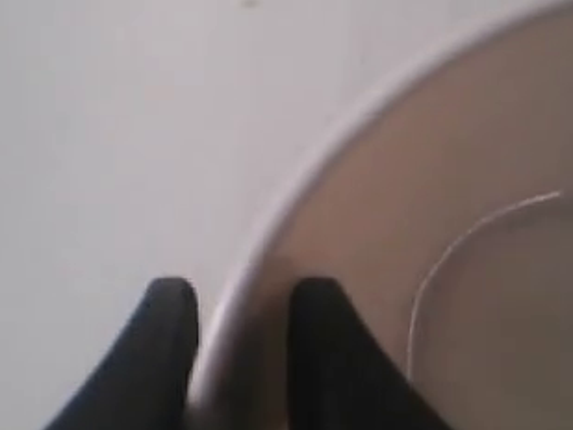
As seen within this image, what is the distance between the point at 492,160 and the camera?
15.0 centimetres

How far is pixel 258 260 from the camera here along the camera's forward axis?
0.163m

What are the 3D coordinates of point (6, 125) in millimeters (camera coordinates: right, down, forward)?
(-55, -18, 177)

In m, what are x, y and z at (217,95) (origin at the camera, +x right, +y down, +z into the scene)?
(-0.013, -0.022, 0.167)

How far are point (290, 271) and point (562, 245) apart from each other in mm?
45

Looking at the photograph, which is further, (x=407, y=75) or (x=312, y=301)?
(x=407, y=75)

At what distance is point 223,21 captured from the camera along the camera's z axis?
16.3cm

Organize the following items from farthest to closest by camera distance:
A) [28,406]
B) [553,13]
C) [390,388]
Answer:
1. [28,406]
2. [553,13]
3. [390,388]

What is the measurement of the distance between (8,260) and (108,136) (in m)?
0.035

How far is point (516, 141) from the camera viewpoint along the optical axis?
0.489 feet

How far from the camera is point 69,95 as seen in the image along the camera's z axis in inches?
6.80

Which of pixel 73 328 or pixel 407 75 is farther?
pixel 73 328

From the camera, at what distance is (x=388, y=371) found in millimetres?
95

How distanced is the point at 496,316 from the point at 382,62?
0.046 m

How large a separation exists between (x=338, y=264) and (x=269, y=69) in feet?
0.120

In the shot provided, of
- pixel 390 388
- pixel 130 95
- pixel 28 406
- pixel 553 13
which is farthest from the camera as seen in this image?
pixel 28 406

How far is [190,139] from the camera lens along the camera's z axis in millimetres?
170

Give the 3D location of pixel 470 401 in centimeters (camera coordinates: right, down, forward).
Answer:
(3.0, 3.0, 16.0)

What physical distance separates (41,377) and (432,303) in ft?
0.271

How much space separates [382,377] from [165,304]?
28mm

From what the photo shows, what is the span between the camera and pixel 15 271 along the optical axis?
0.184 m

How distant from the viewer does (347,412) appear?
0.087 meters

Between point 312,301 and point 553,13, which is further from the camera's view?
point 553,13
